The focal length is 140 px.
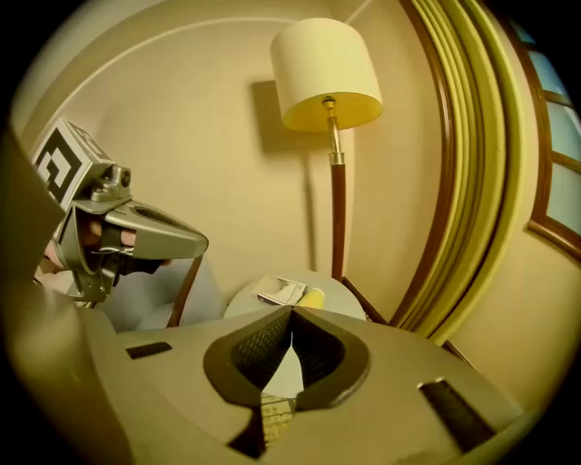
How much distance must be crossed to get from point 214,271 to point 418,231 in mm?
1189

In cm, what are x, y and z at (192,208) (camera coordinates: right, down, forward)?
(-55.1, -14.5, 66.0)

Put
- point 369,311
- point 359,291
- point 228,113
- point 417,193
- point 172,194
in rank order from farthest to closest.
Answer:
point 359,291 > point 369,311 > point 172,194 > point 228,113 > point 417,193

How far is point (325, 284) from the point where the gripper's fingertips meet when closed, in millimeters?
491

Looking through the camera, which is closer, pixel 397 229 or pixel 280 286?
pixel 280 286

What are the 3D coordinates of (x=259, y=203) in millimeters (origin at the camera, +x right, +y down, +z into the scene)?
(-186, -174, 756)

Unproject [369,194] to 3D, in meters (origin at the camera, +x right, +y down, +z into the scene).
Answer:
(0.475, -0.244, 0.762)

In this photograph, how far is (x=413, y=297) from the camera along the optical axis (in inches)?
21.60

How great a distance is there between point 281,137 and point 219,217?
56.0cm

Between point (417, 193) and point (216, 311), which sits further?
point (216, 311)

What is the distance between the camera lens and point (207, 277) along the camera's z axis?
561 mm

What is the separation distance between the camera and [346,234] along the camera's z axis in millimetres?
1017

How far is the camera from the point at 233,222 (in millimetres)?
756

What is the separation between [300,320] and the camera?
0.294 feet

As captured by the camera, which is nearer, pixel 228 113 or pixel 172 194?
pixel 228 113

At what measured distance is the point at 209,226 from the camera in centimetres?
72.5

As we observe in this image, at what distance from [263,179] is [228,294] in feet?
2.857

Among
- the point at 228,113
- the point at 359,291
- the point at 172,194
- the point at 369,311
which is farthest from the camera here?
the point at 359,291

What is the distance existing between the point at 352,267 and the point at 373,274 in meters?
0.237

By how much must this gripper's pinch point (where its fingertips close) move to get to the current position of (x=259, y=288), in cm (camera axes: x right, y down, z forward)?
(-12.8, 17.0, 42.9)

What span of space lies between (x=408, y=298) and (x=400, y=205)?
1.627 ft

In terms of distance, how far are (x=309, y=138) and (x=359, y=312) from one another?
2.836ft

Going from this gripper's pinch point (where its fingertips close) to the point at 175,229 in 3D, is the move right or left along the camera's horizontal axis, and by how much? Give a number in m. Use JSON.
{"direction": "left", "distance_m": 0.107}

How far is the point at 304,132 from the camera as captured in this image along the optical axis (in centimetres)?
65.4

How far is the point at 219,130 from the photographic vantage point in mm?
546

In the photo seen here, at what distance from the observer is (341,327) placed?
0.219 feet

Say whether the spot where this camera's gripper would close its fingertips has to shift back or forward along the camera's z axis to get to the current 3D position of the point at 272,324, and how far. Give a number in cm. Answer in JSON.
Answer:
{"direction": "back", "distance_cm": 2.5}
